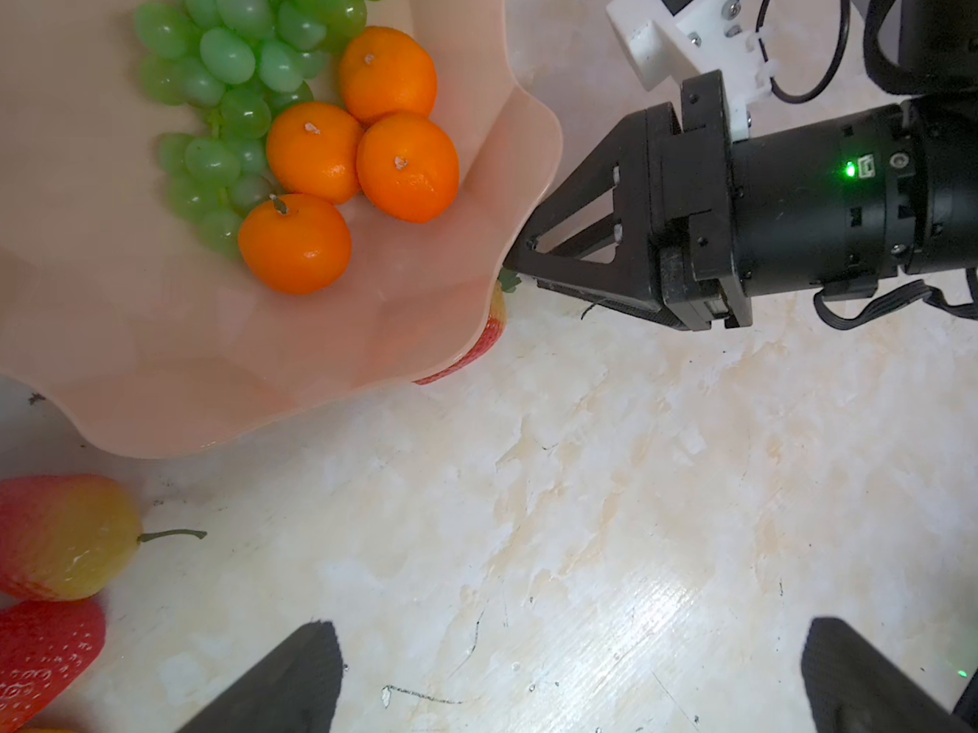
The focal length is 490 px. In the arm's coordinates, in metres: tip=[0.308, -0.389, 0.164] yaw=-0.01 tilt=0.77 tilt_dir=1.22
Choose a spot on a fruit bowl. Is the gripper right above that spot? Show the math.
Fruit bowl: at (26, 260)
Spot straight below the gripper: (466, 566)
Error right in the picture ≈ -0.164 m
Error up in the picture ≈ 0.105 m
Picture right, in the arm's axes = (cos(yaw), sin(yaw)) = (cos(-0.01), sin(-0.01)) = (1.000, -0.010)
Picture up, in the arm's axes = (-sin(yaw), cos(yaw)) = (0.010, 1.000)
Move = error right × picture right + error up × picture up = -0.164 × (1.000, -0.010) + 0.105 × (0.010, 1.000) = (-0.163, 0.107) m
Goal = tip + move = (0.308, -0.389) + (-0.163, 0.107) = (0.145, -0.282) m
Length of the move = √((-0.163)² + 0.107²) = 0.195 m
Lined up (within 0.02 m)? 0.195 ≥ 0.02, so no
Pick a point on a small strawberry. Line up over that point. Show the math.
Small strawberry: at (37, 536)
Spot straight below the gripper: (466, 566)
Error right in the picture ≈ -0.145 m
Error up in the picture ≈ 0.017 m
Picture right, in the arm's axes = (cos(yaw), sin(yaw)) = (cos(-0.01), sin(-0.01)) = (1.000, -0.010)
Picture up, in the arm's axes = (-sin(yaw), cos(yaw)) = (0.010, 1.000)
Move = error right × picture right + error up × picture up = -0.145 × (1.000, -0.010) + 0.017 × (0.010, 1.000) = (-0.145, 0.018) m
Goal = tip + move = (0.308, -0.389) + (-0.145, 0.018) = (0.163, -0.371) m
Length of the move = √((-0.145)² + 0.018²) = 0.146 m
Lined up before the move (within 0.02 m)? 0.146 ≥ 0.02, so no
